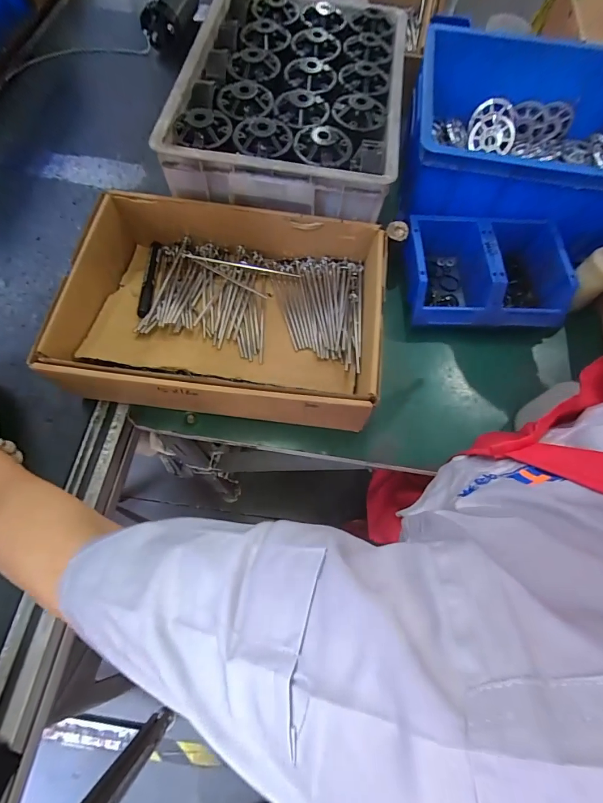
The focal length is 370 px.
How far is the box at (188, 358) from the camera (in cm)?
48.7
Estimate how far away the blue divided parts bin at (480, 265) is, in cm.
53.7
